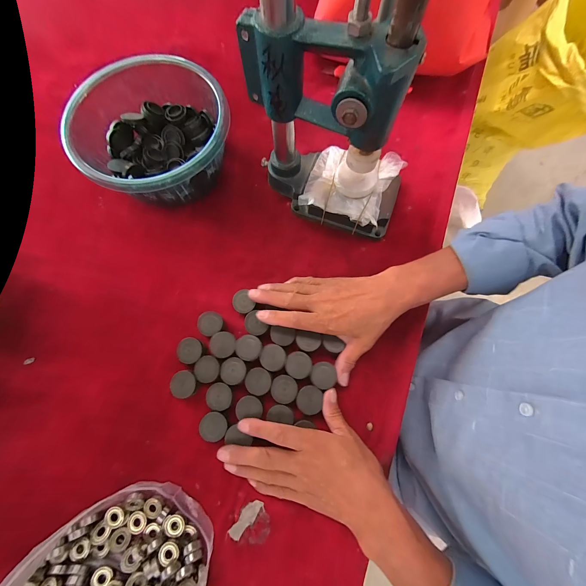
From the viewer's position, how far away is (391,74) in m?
0.201

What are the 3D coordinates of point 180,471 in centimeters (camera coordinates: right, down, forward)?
(-13.2, 20.9, 30.6)

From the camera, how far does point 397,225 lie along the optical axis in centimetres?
39.4

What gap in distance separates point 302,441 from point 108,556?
0.811 feet

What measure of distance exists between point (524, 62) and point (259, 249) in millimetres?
969

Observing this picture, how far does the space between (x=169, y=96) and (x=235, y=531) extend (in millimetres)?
601

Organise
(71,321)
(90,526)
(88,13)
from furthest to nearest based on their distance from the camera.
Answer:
1. (88,13)
2. (71,321)
3. (90,526)

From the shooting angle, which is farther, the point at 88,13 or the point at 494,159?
the point at 494,159

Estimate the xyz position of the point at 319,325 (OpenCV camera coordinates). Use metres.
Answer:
(0.032, 0.040, 0.314)

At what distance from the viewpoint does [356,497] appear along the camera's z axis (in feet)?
0.860

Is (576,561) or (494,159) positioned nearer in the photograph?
(576,561)

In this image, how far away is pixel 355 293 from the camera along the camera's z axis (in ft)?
1.046

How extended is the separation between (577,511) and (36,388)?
0.548 m

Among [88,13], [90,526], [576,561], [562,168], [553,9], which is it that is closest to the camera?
[576,561]

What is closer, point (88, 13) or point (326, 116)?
point (326, 116)

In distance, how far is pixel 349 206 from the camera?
365 millimetres

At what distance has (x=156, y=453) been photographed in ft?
1.029

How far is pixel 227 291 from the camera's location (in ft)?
1.217

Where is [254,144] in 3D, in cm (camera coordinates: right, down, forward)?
(-6.2, -24.3, 42.6)

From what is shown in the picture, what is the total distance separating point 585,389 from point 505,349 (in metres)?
0.085

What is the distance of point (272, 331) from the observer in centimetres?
34.0

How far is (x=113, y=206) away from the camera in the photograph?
1.340ft

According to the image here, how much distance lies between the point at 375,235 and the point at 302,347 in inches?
7.66
